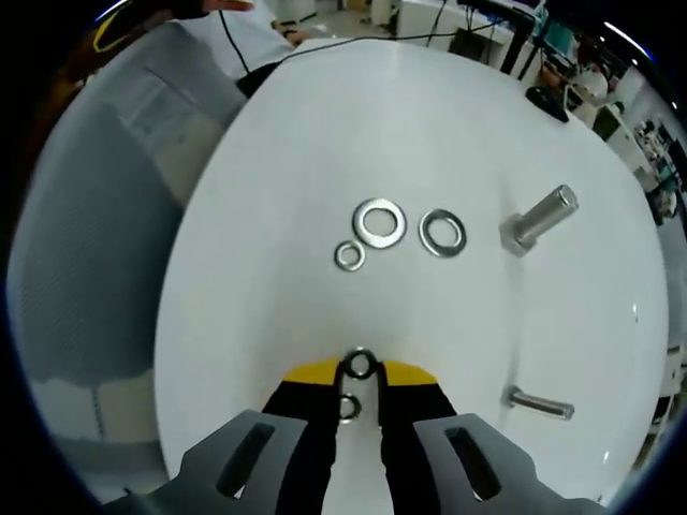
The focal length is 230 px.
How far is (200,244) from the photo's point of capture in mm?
146

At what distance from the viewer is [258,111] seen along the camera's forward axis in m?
0.192

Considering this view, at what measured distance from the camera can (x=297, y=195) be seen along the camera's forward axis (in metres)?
0.155

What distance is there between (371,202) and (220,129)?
199 millimetres

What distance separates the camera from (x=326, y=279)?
13.7 cm

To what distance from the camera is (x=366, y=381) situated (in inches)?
4.69

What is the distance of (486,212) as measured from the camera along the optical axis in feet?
0.496

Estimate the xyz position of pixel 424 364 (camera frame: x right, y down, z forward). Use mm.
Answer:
(44, 61, 121)

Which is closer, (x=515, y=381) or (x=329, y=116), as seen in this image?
(x=515, y=381)

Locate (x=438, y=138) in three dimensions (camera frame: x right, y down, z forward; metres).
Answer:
(0.079, -0.112, 0.174)

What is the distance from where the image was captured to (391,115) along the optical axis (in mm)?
183

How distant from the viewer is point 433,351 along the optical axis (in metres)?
0.124

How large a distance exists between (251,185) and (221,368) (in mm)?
136

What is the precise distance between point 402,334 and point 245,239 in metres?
0.120

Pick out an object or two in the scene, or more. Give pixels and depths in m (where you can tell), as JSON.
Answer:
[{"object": "small bolt", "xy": [539, 403]}, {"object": "small washer", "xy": [362, 366], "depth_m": 0.122}]

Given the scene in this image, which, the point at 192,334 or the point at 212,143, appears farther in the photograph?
the point at 212,143

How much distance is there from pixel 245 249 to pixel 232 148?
111mm

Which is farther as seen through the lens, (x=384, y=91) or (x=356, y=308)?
(x=384, y=91)
